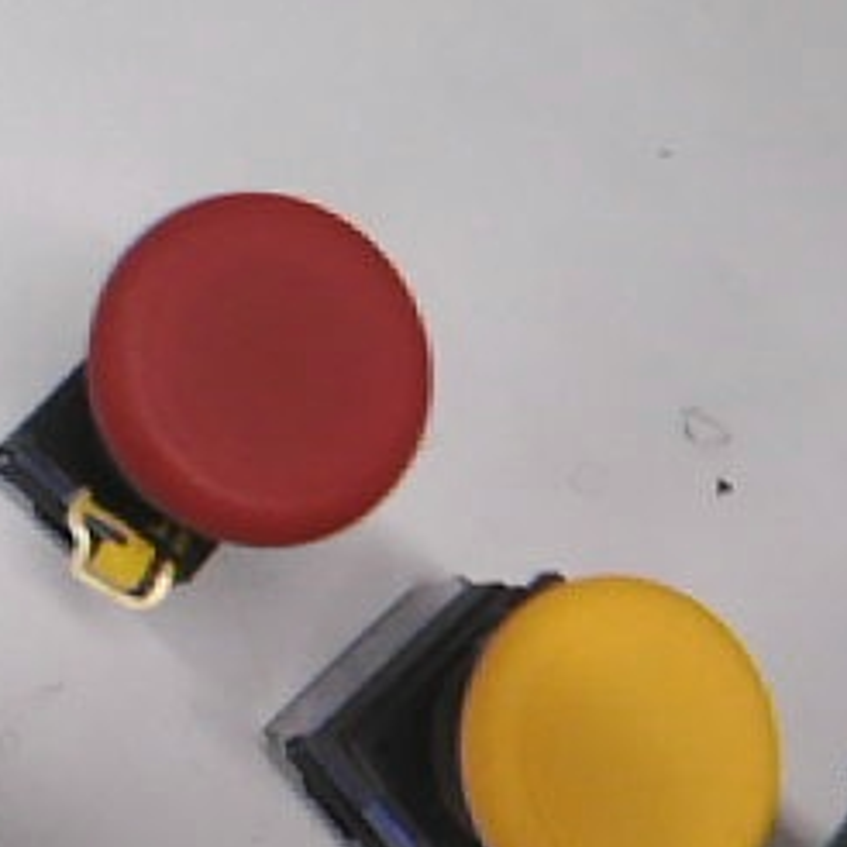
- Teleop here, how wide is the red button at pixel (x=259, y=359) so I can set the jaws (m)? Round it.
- Around 0.04 metres
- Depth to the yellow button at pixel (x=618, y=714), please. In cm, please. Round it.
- Around 19 centimetres
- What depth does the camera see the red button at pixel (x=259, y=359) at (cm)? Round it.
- Around 18 centimetres
